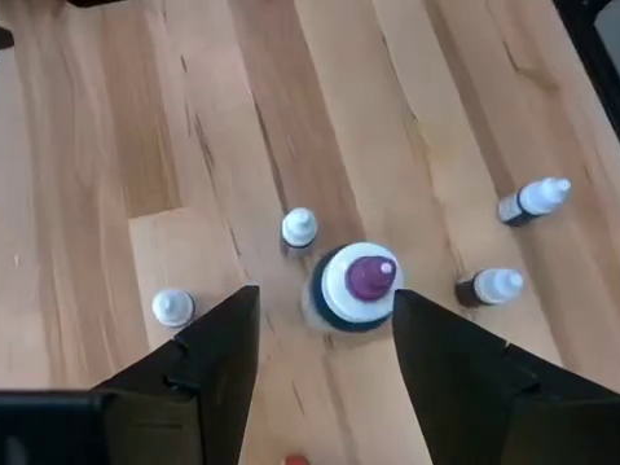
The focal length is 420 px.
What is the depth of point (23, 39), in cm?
26.7
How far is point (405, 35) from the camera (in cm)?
28.3
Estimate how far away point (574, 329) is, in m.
0.238
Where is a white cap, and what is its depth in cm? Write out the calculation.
Location: (174, 306)
Edge pixels: (153, 308), (193, 308)
Size in the image = 193 - 153 = 40 px
Real size: about 1.8 cm
Depth = focal length * real size / size in the image = 420 * 1.8 / 40 = 18.9 cm
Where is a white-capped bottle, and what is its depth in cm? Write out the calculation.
Location: (540, 198)
Edge pixels: (528, 184), (541, 215)
Size in the image = sqrt((541 - 528)^2 + (215 - 184)^2) = 34 px
Real size: about 1.8 cm
Depth = focal length * real size / size in the image = 420 * 1.8 / 34 = 22.2 cm
